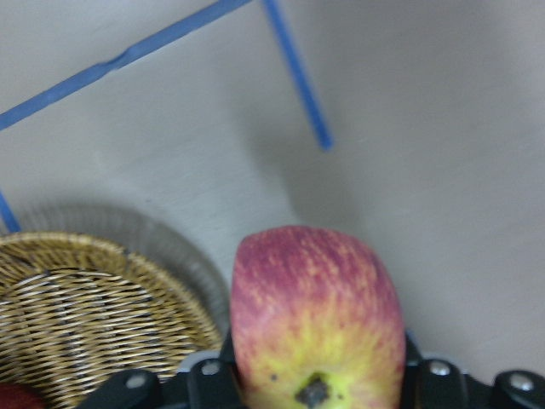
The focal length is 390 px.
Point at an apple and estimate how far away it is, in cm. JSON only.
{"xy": [318, 328], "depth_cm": 10.6}
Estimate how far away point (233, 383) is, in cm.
10.7
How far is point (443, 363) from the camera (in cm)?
11.4
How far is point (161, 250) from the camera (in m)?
0.295
